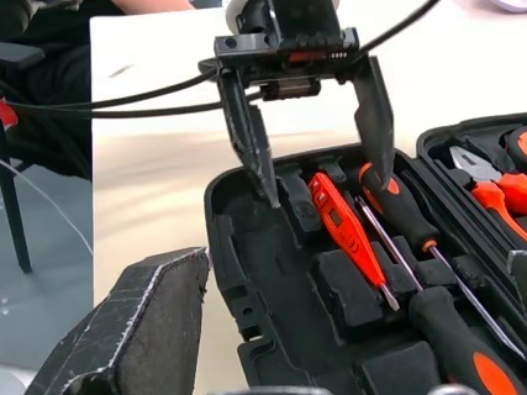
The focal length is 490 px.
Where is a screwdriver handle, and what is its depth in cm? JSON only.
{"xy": [464, 357], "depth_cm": 21.5}
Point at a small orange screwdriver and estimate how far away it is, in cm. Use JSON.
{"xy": [341, 221], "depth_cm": 28.3}
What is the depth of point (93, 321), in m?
0.07
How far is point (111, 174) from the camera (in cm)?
36.1
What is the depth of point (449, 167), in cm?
34.7
